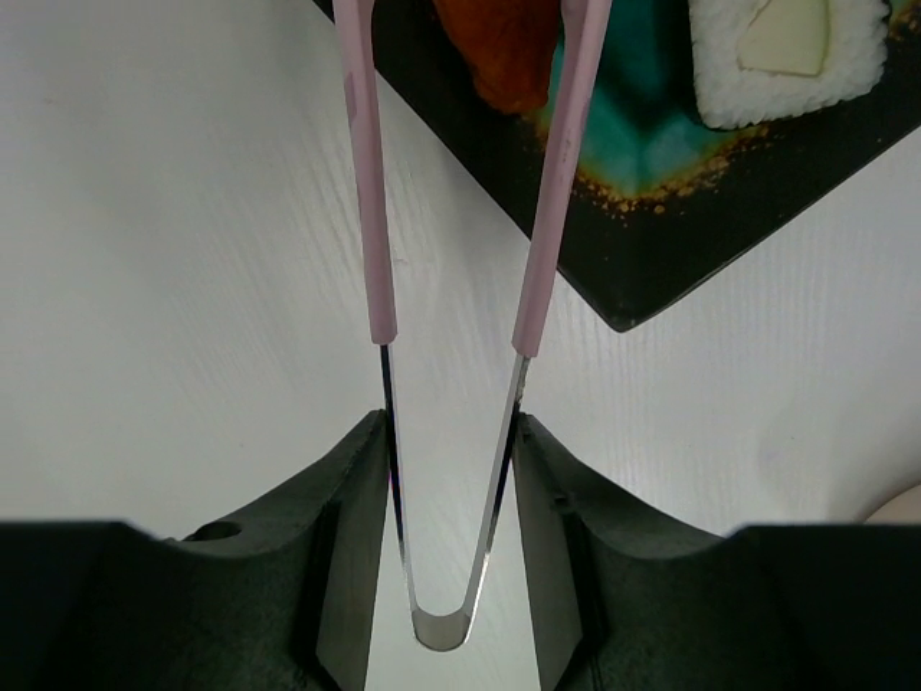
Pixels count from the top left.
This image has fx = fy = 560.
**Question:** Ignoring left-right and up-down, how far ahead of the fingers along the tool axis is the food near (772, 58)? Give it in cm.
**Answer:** It's 5.4 cm.

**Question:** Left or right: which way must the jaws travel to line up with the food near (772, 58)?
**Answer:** Right, no doubt.

